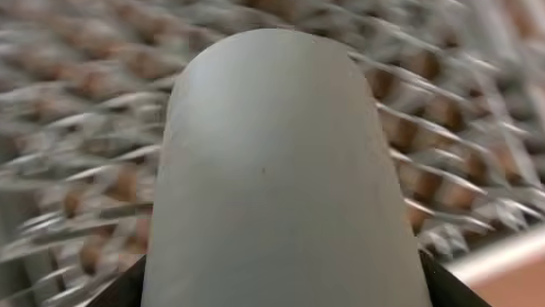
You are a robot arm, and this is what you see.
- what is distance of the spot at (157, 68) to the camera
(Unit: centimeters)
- 35.9 cm
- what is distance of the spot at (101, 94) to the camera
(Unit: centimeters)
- 35.9 cm
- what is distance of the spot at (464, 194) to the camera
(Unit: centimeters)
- 32.6 cm
